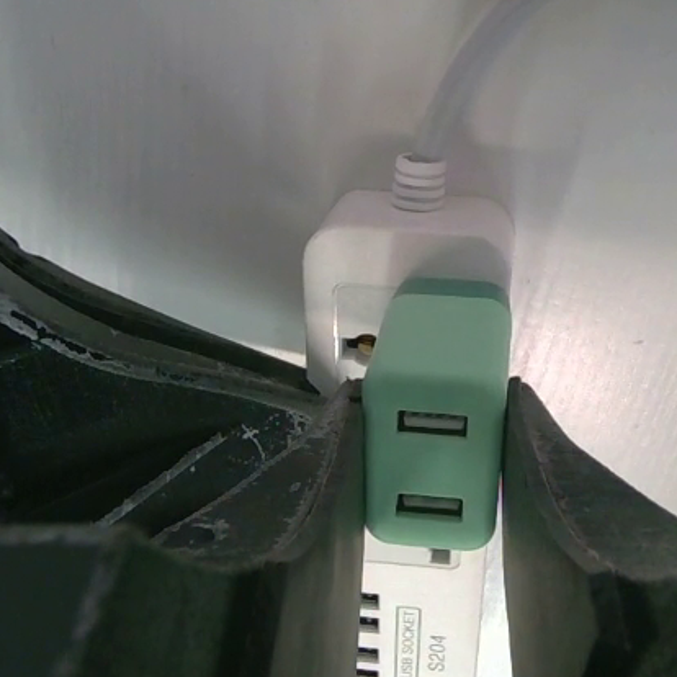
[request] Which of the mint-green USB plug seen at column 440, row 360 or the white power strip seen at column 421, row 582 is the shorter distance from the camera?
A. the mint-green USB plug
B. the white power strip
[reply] A
